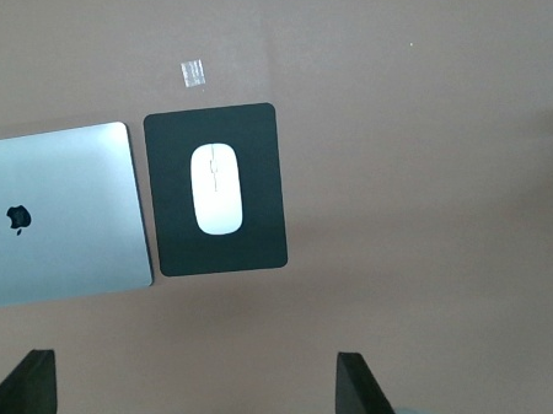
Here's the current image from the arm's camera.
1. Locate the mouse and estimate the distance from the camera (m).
(x=216, y=188), 0.593m
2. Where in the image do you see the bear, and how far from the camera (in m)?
I don't see any bear in this image.
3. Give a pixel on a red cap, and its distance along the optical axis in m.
I can't find the red cap in this picture.
